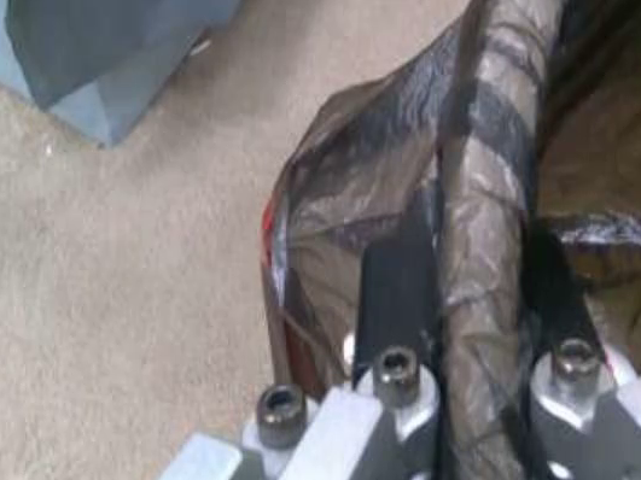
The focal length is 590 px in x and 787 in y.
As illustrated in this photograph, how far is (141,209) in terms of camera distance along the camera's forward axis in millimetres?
562

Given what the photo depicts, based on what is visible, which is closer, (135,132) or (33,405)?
(33,405)

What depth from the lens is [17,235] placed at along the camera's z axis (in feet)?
1.797

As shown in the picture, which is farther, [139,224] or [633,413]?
[139,224]

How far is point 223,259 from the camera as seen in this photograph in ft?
1.787

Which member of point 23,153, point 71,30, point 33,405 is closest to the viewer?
point 71,30

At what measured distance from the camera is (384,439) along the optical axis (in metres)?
0.090

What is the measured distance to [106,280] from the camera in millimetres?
535

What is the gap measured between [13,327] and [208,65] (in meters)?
0.254

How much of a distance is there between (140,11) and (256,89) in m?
0.203

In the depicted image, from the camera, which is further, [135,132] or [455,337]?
[135,132]

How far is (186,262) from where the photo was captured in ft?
1.786

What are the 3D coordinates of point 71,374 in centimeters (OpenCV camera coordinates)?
(-19.1, 7.9, 50.3)

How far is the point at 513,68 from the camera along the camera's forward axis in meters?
0.112

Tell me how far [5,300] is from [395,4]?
445 millimetres

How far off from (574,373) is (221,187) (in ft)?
1.645

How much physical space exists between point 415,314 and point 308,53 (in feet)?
1.838

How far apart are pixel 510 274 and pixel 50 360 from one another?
1.567 feet

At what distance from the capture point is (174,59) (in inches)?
23.73

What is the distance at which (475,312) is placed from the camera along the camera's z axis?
0.099 m

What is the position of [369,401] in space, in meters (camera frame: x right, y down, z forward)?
(0.008, 0.018, 0.091)

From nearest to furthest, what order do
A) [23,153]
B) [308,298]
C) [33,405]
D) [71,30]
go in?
[308,298]
[71,30]
[33,405]
[23,153]

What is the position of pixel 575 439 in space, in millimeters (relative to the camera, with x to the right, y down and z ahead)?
(41, 24, 91)
